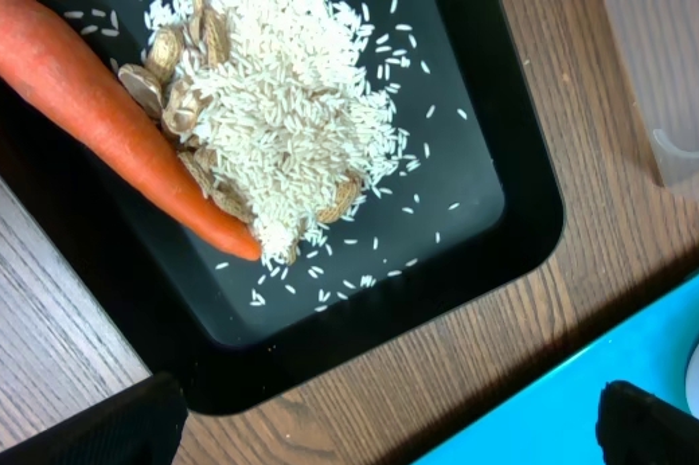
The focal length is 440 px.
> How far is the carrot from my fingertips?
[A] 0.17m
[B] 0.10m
A
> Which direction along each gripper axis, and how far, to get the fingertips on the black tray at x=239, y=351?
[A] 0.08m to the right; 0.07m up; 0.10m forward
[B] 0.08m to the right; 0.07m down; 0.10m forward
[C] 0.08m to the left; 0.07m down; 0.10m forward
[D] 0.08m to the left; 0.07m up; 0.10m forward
C
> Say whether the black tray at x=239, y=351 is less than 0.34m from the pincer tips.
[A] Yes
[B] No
A
